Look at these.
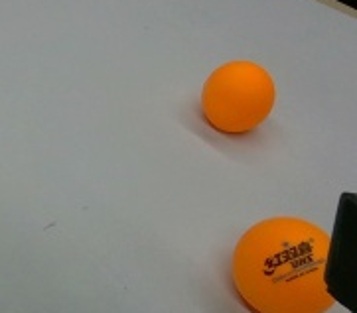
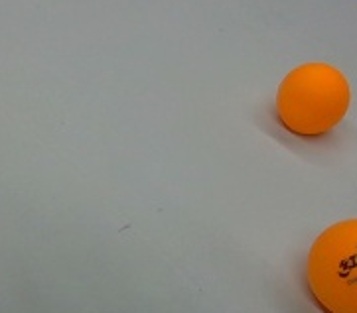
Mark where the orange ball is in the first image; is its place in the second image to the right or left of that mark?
right
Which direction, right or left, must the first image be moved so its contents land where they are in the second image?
right
